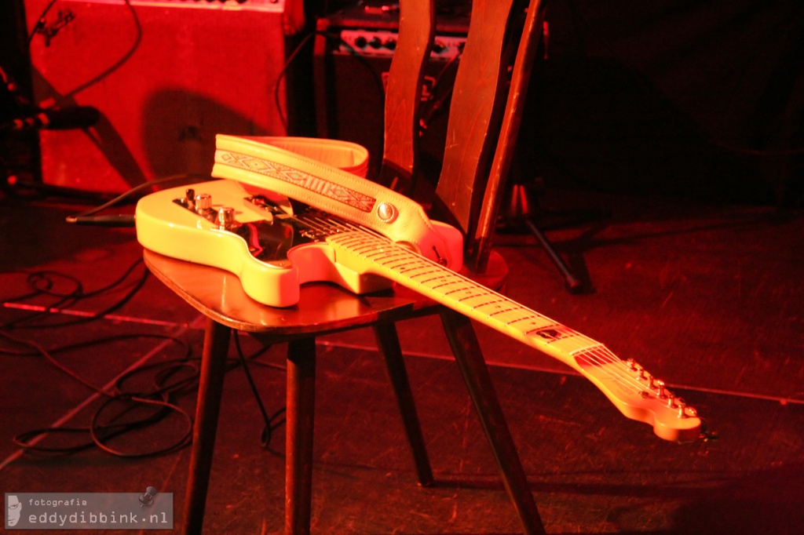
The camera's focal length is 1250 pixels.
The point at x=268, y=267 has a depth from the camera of 175 centimeters.
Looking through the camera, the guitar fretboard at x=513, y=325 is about 158 centimeters away.
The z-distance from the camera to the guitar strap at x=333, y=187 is 191 centimeters.
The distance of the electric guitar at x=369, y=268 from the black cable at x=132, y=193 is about 69 centimeters.
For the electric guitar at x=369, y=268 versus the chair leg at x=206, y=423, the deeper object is the chair leg.
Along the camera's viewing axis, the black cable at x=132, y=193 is 228 centimeters out.
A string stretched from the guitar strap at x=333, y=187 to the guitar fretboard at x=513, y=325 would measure 45 centimeters.
